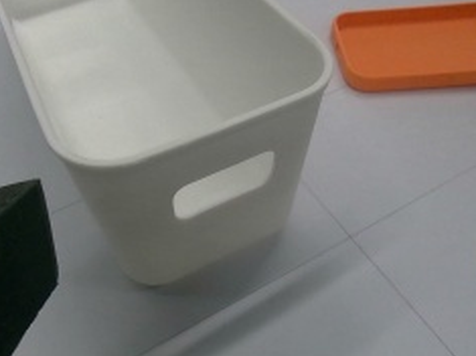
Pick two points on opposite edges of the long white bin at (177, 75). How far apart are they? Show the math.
True span ≈ 9.7 cm
Edges: (52, 147), (314, 38)
Span in the image = √((314 - 52)² + (147 - 38)²) = 284 px
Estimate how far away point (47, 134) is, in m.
0.131
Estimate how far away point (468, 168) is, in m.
0.246
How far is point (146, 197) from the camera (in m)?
0.141
